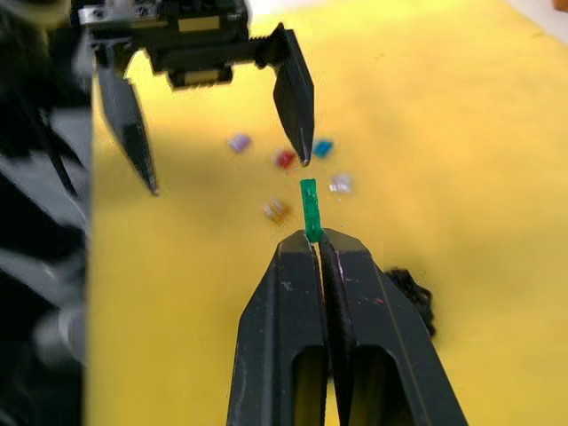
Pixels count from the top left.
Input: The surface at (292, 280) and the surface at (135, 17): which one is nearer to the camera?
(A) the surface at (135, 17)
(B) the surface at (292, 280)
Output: (B)
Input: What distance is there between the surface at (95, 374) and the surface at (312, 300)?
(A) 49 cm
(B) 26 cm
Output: (B)
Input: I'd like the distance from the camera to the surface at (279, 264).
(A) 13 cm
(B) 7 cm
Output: (B)
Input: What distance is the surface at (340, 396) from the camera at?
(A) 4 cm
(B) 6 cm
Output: (B)
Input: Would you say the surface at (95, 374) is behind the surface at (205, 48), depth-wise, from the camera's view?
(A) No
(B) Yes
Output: (B)
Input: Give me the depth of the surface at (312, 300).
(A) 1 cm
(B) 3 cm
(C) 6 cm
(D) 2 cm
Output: (C)
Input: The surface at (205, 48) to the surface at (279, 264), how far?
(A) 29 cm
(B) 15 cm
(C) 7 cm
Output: (B)
